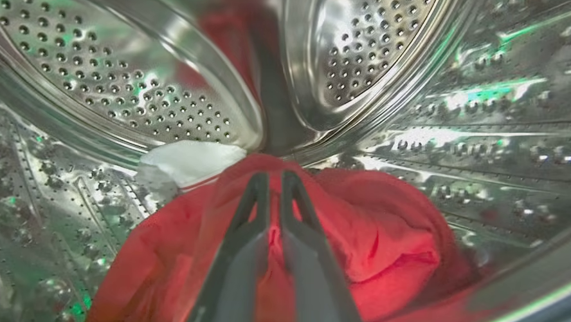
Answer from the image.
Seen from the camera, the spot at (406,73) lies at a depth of thirty-nine centimetres.
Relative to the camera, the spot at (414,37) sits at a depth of thirty-seven centimetres.
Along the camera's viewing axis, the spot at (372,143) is forty-one centimetres out.
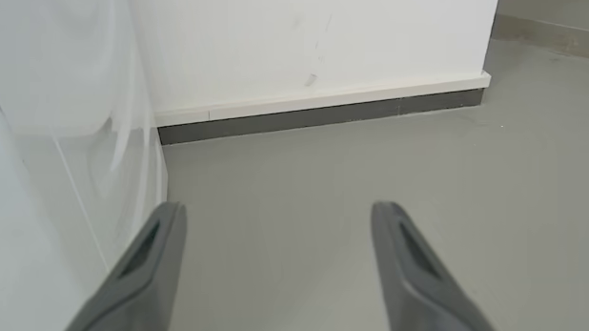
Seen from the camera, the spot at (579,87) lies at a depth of one hundred ten centimetres.
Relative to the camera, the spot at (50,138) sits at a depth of thirty-two centimetres.
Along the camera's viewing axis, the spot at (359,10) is eighty-eight centimetres out.
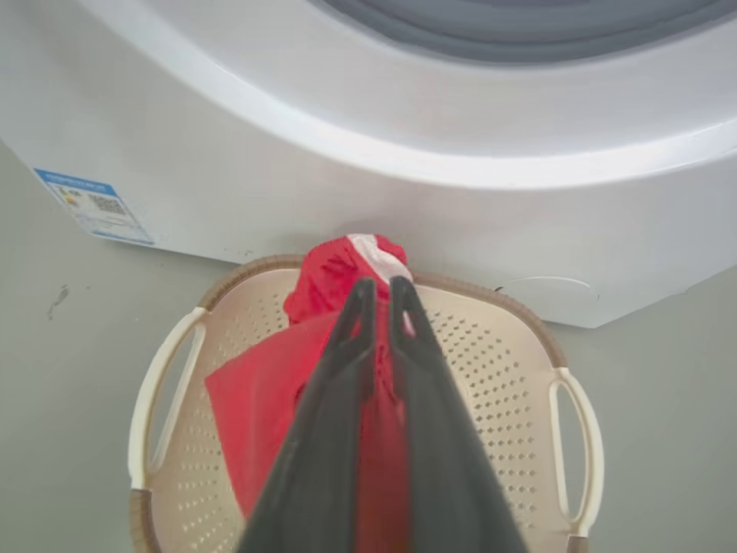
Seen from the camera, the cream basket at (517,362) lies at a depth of thirty-four centimetres.
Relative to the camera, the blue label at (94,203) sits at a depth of thirty-six centimetres.
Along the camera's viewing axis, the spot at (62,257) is forty-four centimetres out.
